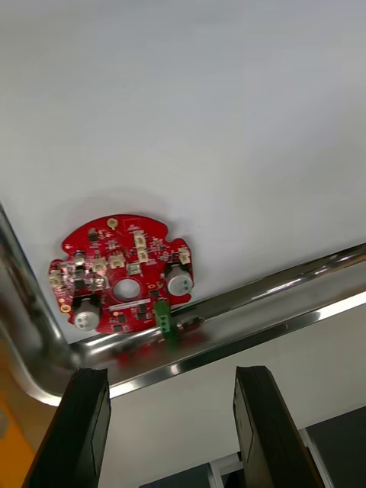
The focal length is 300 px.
Operator: Camera-to-tray range?
Robot: 8.8 inches
Operator: Camera-to-board range?
Robot: 7.7 inches
Operator: Would you say the board is wider than 1.4 inches? True or false?
Robot: true
Operator: For the log: distance between the board at (x=123, y=278) and the tray at (x=251, y=294)?
Robot: 3.8 inches
